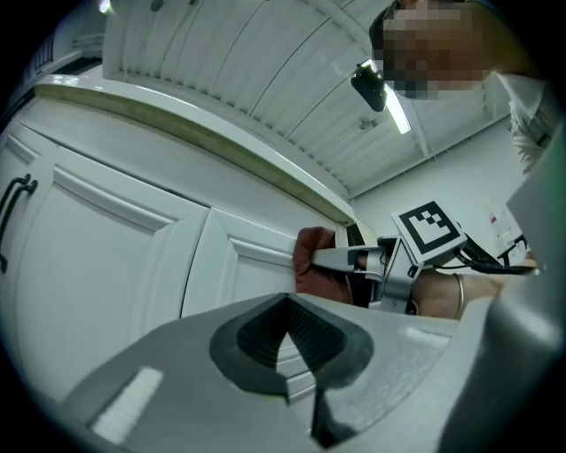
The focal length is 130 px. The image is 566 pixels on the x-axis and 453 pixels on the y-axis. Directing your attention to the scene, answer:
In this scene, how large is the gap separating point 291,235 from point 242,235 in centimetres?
9.5

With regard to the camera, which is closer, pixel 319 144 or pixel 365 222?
pixel 319 144

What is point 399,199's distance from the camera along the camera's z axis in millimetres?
2048

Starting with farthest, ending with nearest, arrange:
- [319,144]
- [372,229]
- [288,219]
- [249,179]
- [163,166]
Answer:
[372,229], [319,144], [288,219], [249,179], [163,166]

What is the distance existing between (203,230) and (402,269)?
0.220 metres

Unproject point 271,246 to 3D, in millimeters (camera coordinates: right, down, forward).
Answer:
(-16, 30, 195)

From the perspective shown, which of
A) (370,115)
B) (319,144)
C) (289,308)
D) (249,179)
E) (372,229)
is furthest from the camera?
(372,229)

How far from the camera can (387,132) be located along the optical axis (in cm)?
156.3

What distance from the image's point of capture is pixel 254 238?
0.598 ft

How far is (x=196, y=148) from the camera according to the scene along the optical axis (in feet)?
0.580

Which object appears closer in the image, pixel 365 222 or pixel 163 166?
pixel 163 166

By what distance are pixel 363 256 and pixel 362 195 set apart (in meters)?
3.164

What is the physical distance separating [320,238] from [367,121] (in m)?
2.108

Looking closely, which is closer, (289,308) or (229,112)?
(289,308)

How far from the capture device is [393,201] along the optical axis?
214.0cm

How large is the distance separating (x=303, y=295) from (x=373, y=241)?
2310 millimetres

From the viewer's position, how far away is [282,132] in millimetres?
1964

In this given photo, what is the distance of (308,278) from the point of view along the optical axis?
0.623ft

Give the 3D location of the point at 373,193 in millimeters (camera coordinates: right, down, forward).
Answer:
(1936, -709, 2520)

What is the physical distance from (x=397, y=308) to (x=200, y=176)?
0.968 feet

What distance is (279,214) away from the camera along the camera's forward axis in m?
0.239

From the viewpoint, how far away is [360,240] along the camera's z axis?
1.692 m

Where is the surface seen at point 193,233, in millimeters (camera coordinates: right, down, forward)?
(-105, 8, 141)
